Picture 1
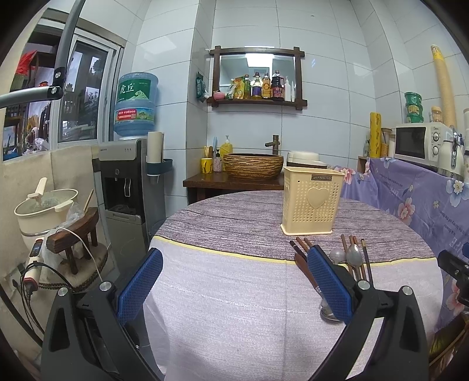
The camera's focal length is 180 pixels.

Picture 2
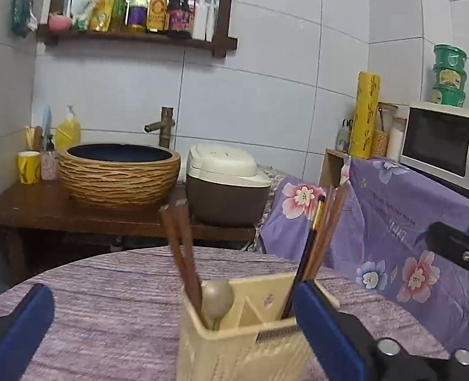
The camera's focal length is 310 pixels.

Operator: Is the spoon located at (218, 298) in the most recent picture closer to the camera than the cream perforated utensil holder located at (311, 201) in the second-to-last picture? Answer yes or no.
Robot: Yes.
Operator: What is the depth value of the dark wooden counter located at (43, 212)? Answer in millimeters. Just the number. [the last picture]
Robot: 708
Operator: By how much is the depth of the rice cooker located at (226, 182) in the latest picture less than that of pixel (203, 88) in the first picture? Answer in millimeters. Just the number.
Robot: 279
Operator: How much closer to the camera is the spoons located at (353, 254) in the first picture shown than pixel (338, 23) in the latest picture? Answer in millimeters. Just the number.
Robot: 980
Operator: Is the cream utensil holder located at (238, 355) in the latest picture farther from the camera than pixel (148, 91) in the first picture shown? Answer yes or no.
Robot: No.
